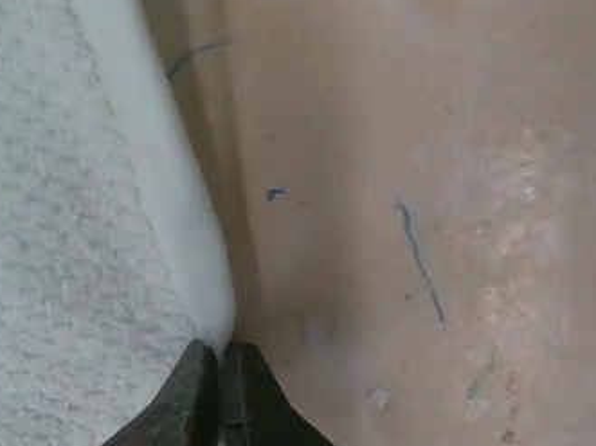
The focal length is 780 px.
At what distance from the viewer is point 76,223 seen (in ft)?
0.463

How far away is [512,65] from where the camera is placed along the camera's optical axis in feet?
0.447

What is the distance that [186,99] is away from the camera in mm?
140

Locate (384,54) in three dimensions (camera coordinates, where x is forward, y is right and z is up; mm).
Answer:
(137, 15, 29)

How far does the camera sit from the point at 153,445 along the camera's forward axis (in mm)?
91

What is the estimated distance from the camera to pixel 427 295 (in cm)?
14.6

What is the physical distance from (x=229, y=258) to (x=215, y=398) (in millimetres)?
36

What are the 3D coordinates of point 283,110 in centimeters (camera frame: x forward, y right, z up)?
(14.0, -0.3, 2.0)

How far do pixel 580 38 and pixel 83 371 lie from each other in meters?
0.108

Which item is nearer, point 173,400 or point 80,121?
point 173,400

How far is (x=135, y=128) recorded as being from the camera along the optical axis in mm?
139

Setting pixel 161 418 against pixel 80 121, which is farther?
pixel 80 121

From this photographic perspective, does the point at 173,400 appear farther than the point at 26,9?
No

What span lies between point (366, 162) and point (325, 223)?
0.044 feet

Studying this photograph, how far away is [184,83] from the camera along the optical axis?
0.458ft

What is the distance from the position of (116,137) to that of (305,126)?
34mm

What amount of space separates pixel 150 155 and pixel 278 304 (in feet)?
0.121

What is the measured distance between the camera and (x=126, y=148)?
0.457 feet

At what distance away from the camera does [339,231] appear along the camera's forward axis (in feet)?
0.473

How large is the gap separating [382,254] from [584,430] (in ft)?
0.171

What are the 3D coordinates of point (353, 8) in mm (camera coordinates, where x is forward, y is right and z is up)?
(135, 9, 37)
